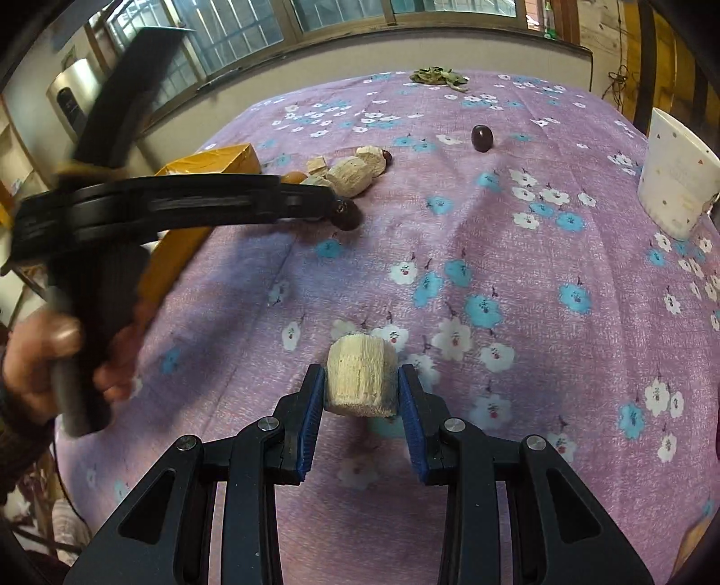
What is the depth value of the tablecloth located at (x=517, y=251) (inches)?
roughly 6.2 in

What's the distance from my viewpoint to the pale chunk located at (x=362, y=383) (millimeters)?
roughly 101 mm

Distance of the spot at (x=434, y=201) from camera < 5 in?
no

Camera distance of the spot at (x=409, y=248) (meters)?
roughly 0.178 m

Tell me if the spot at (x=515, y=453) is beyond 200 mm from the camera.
no

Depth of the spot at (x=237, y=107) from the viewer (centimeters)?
roughly 112.8 cm

